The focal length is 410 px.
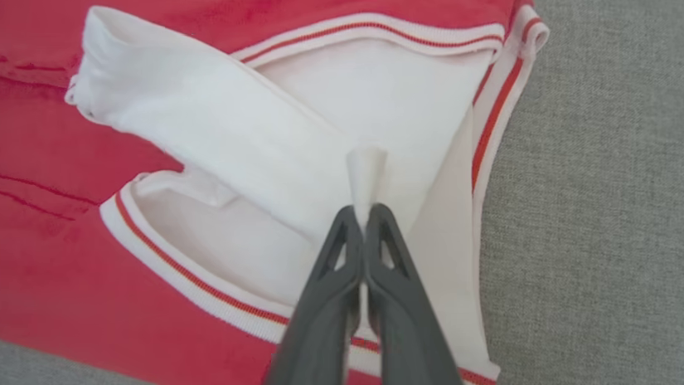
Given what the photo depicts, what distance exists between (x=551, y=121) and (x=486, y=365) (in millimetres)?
99

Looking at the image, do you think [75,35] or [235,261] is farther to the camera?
[75,35]

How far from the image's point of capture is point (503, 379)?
5.80 inches

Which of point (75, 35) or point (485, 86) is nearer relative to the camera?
point (485, 86)

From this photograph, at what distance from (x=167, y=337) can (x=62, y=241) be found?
5.8 centimetres

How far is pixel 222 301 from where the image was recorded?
0.147 m

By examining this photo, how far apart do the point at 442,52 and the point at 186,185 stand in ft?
0.365

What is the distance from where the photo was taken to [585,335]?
144 mm

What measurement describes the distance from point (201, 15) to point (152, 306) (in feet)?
0.407

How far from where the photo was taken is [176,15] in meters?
0.185

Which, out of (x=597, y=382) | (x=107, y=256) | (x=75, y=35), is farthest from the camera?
(x=75, y=35)

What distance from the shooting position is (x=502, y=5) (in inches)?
5.92

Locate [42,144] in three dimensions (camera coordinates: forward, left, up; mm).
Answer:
(188, 132, 21)

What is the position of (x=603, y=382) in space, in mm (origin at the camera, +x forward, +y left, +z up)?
(141, -99, -71)

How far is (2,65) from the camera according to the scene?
19.3 cm

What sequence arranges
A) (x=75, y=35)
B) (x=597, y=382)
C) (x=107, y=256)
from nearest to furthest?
(x=597, y=382) → (x=107, y=256) → (x=75, y=35)

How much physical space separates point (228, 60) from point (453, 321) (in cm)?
12.5

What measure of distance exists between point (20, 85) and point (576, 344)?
10.46 inches

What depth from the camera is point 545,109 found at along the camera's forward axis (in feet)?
0.526

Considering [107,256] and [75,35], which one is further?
[75,35]

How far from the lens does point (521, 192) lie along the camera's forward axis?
6.14 inches

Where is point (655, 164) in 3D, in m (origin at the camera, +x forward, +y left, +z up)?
(0.150, -0.125, 0.011)

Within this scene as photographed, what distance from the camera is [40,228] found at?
173mm
